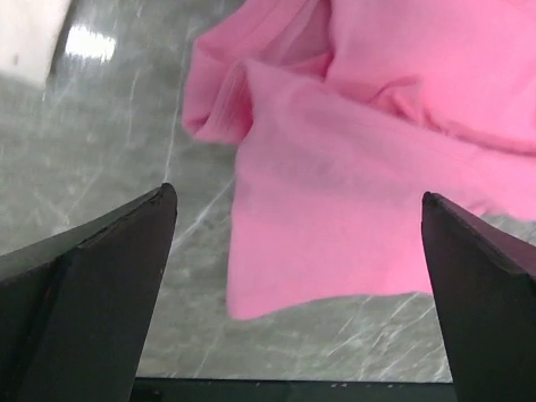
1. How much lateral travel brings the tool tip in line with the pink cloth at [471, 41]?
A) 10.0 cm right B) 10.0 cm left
A
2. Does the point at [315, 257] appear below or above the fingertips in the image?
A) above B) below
B
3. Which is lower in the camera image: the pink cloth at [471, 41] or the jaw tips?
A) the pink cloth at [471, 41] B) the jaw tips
B
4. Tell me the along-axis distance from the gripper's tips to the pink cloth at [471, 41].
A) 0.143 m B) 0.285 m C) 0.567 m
A
